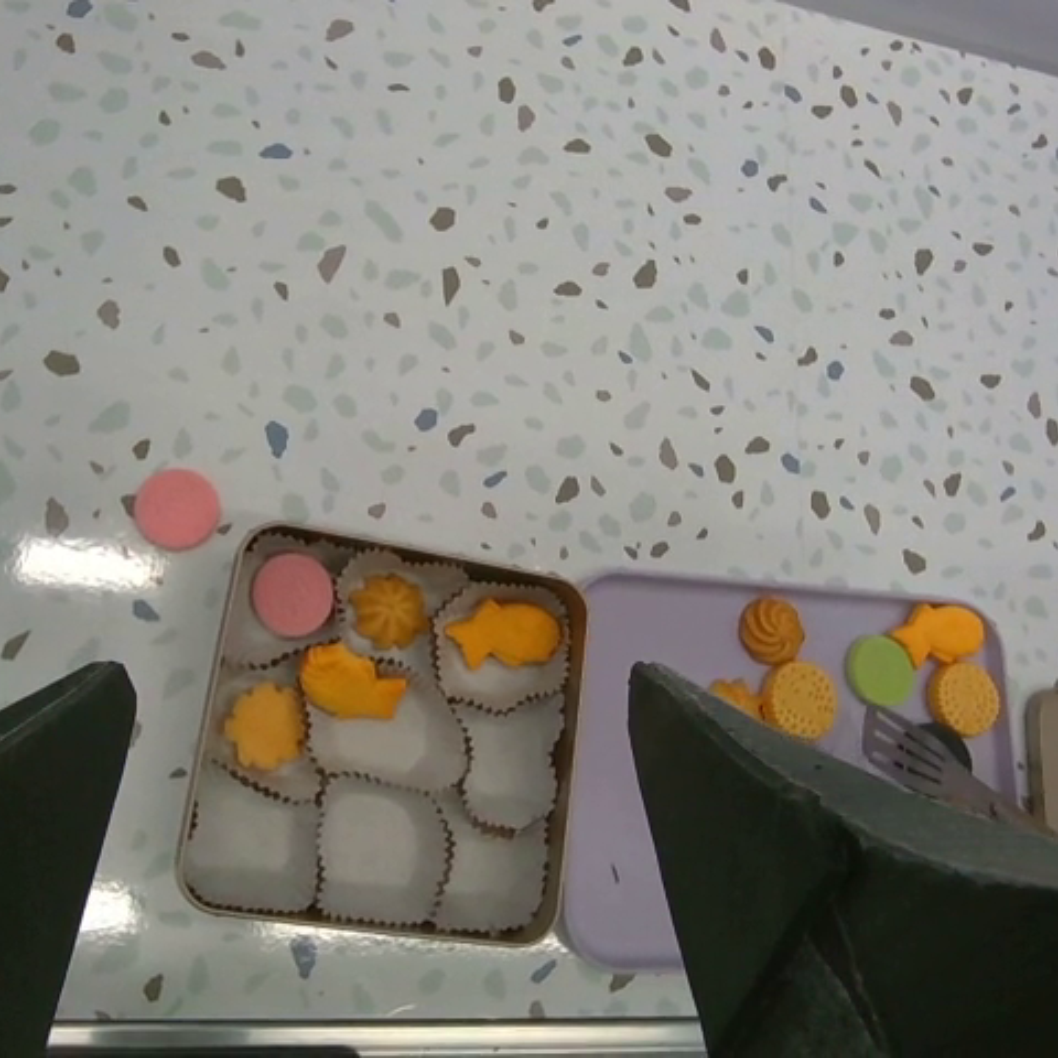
Query: Suppose the pink disc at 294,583 and the orange fish-shaped cookie at 946,633 trade spots. Would the pink disc then be the one farther left in the image?
Result: no
Query: Sweeping a vertical line from the image's left edge toward its right, would it reach the pink disc before the orange fish-shaped cookie at 946,633?
Result: yes
